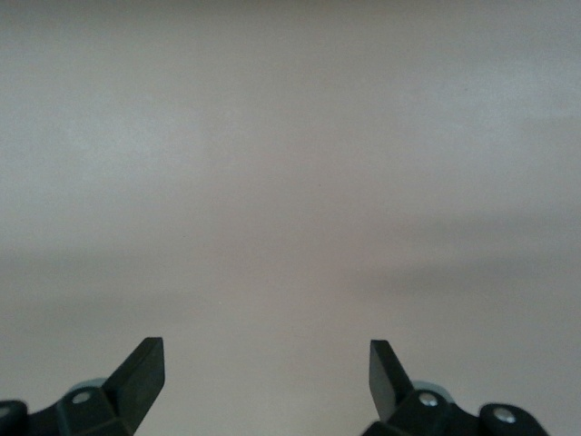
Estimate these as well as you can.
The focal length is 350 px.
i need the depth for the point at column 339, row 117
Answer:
19.6 inches.
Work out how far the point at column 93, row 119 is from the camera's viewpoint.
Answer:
19.9 inches.
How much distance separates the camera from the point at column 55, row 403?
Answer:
4.0 inches.
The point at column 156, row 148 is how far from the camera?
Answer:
20.1 inches.
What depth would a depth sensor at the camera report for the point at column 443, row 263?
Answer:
20.5 inches.
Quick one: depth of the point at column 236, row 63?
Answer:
19.3 inches.
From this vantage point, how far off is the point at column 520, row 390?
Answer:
21.4 inches.
